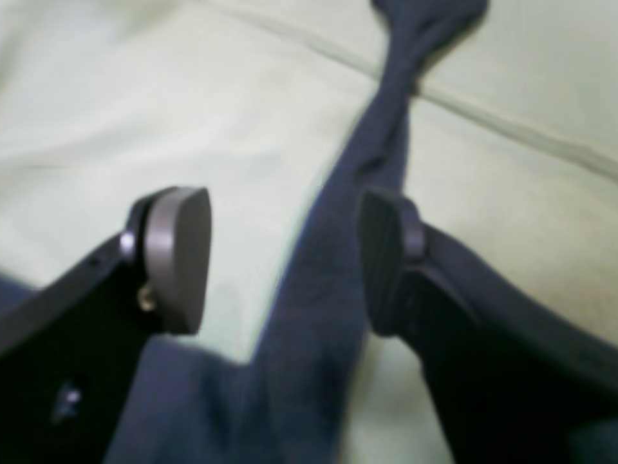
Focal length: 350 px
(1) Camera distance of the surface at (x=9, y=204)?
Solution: 20.7 cm.
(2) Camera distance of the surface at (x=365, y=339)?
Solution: 18.1 cm.
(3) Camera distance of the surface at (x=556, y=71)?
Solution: 23.2 cm.
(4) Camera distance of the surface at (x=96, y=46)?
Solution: 25.1 cm.
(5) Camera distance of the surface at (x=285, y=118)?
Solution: 22.6 cm.
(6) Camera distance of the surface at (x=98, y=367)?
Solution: 6.6 cm.
